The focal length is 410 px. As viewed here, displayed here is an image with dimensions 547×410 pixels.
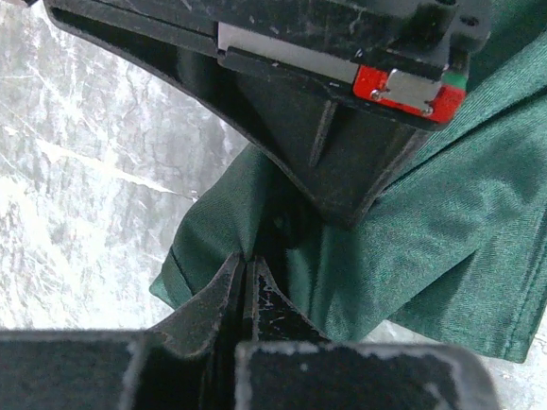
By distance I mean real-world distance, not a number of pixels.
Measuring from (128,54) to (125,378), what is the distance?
0.10 meters

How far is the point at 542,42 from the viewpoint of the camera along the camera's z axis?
5.35 inches

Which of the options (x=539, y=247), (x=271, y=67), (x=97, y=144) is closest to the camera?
(x=271, y=67)

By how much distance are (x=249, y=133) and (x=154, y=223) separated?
4.11 inches

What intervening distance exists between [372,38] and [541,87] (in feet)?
0.34

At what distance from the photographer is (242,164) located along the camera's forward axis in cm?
16.0

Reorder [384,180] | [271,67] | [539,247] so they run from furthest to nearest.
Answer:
[539,247] → [384,180] → [271,67]

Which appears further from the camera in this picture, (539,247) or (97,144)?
(97,144)

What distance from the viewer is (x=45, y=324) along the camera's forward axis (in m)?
0.24

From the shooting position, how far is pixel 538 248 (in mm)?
145

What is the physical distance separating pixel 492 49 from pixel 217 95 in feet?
0.34

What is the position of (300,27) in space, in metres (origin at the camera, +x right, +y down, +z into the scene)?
(0.005, -0.031, 0.072)

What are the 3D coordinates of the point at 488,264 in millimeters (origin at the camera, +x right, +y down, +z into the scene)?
(79, 22, 150)

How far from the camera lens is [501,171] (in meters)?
0.14

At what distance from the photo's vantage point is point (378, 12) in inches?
2.60

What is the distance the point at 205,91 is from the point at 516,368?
150 millimetres

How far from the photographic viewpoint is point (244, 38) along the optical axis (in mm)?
81

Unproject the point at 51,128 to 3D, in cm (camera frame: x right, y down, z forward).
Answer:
(-13.0, -4.4, 23.5)

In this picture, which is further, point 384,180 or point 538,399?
point 538,399

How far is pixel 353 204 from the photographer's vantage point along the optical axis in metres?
0.15

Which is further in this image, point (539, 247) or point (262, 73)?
point (539, 247)

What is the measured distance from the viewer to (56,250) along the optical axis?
23.8cm

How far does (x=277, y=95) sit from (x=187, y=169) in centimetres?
9.5
